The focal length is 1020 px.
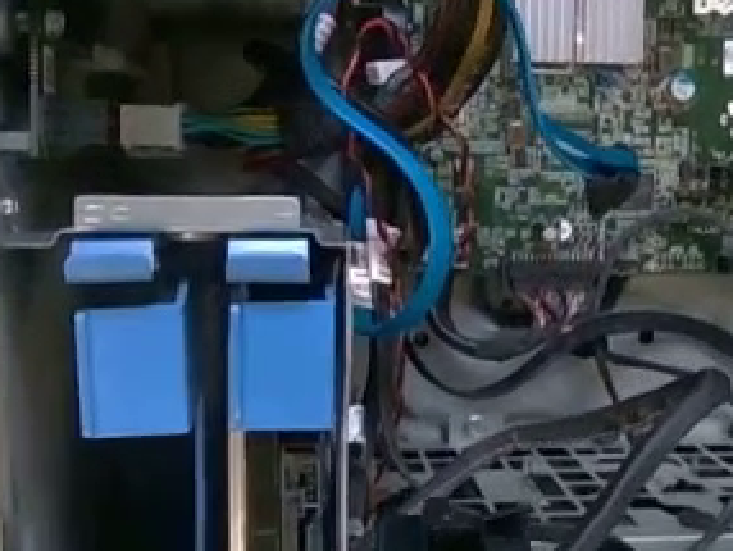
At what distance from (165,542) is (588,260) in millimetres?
167

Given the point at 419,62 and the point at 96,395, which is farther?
the point at 419,62

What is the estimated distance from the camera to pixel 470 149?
1.112ft

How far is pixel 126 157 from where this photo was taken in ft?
0.81

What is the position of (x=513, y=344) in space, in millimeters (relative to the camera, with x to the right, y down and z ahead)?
(49, 23, 341)

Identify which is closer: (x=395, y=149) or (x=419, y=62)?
(x=395, y=149)

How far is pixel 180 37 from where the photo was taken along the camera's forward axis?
31.8cm

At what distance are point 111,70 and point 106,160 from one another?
0.02m

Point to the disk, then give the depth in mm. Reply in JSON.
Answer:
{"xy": [293, 362], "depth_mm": 203}

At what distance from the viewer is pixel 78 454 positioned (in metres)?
0.28

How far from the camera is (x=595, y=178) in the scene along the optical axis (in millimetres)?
341

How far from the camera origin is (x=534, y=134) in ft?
1.12

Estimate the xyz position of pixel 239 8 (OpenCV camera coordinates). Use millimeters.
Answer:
(-36, -76, 287)

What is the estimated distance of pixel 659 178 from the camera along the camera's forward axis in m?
0.35

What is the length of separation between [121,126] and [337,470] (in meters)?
0.10

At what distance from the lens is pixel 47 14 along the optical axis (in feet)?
0.69

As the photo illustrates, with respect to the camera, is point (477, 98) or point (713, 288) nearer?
point (477, 98)

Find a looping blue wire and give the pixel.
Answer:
[367,121]

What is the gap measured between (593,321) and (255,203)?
0.18 meters
